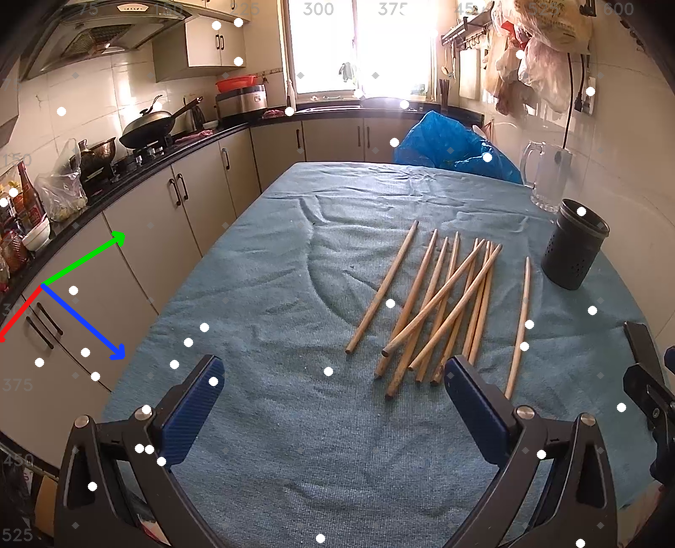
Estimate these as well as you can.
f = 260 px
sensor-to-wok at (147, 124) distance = 30.9 in
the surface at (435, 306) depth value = 9.4 in
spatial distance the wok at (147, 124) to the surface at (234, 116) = 26.0 in
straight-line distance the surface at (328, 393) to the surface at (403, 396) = 2.2 in
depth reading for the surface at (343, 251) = 12.3 in
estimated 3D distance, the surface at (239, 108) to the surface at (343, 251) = 59.4 in
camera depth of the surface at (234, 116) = 51.7 in
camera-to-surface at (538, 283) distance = 10.1 in
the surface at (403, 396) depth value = 6.9 in
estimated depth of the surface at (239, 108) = 49.1 in
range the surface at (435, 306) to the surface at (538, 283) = 6.4 in
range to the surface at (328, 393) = 7.1 in
